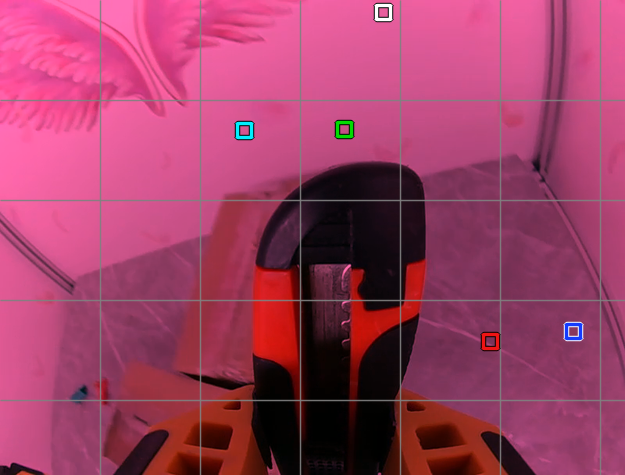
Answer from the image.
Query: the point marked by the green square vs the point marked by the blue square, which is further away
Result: The point marked by the green square.
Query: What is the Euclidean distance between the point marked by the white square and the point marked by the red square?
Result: Around 44.4cm.
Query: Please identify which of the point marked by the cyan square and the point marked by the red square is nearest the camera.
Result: The point marked by the red square.
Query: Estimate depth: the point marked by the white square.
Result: Around 34.1cm.
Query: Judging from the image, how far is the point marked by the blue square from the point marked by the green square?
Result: Around 45.1cm.
